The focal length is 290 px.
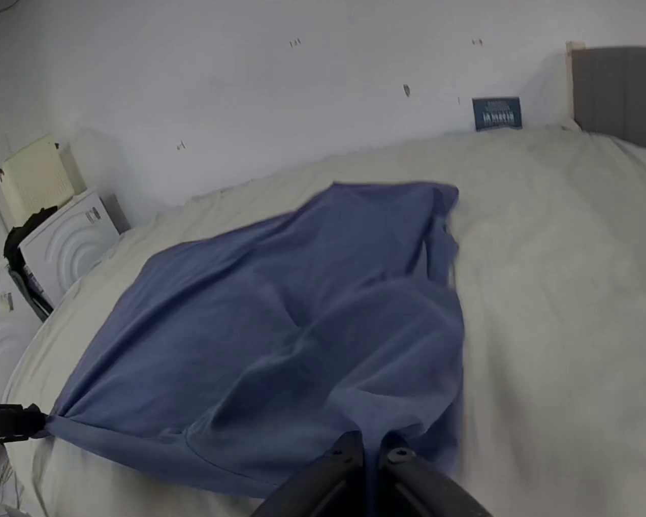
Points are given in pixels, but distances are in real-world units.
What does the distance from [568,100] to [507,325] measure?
1.066 m

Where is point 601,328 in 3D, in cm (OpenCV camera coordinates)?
(20.6, 4.4, 14.0)

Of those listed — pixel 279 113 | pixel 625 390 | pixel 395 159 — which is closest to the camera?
pixel 625 390

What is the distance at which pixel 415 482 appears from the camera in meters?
0.058

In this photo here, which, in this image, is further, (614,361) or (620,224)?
(620,224)

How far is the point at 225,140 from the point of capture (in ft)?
3.812

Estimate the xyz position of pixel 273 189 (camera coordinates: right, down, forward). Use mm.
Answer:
(-135, -187, 771)

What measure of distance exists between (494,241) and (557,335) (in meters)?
0.137

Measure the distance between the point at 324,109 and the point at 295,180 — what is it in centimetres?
42.7

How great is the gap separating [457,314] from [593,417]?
12.7 centimetres

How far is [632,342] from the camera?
11.7cm

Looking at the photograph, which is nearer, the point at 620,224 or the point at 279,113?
the point at 620,224

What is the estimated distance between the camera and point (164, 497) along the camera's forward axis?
158 mm

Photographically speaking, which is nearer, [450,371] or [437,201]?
[450,371]

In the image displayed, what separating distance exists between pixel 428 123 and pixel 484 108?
0.713ft

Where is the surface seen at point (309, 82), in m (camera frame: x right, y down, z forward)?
(-0.076, -0.656, 0.966)

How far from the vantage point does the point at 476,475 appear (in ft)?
0.355

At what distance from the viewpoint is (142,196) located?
1.423 meters

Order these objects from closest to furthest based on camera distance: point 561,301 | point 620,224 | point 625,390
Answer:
point 625,390 < point 561,301 < point 620,224

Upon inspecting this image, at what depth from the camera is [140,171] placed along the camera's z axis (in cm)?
133.6

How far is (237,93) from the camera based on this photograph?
3.419 ft

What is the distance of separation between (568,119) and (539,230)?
34.10 inches

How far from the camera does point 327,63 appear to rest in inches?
36.02
